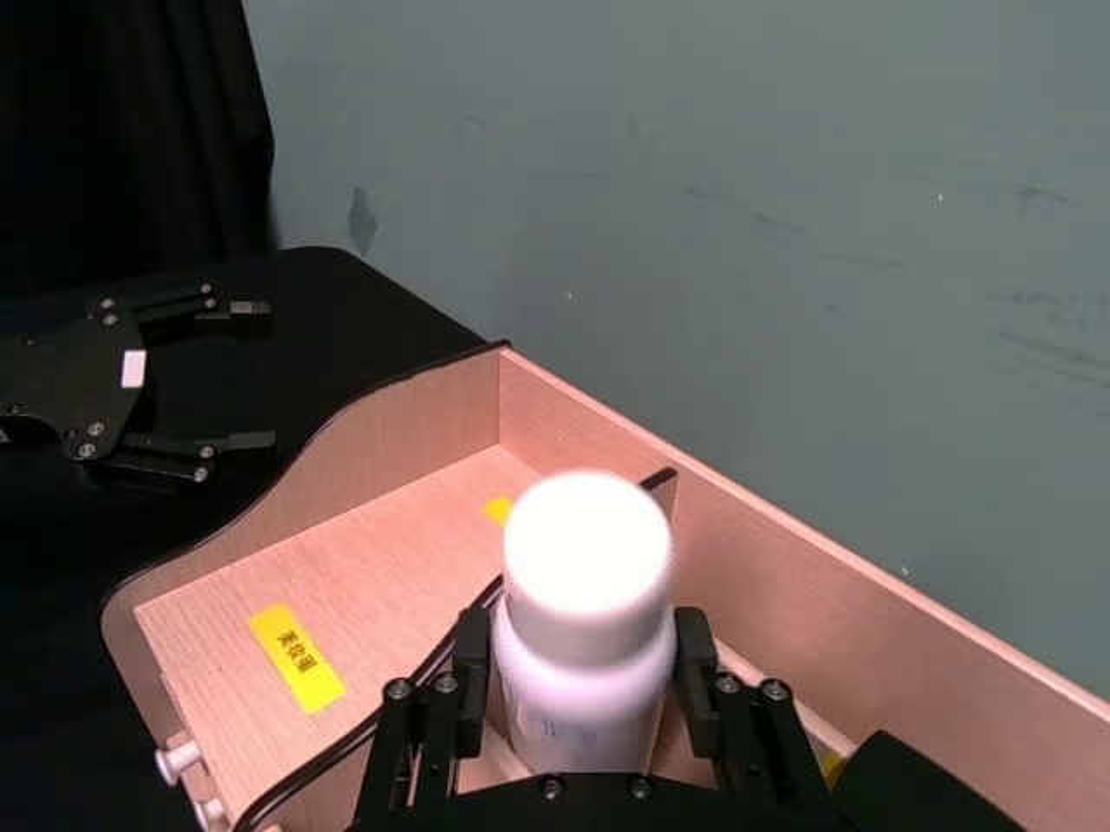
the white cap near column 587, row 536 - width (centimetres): 3.1
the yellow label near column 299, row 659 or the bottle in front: bottle
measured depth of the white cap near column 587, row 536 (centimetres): 13.3
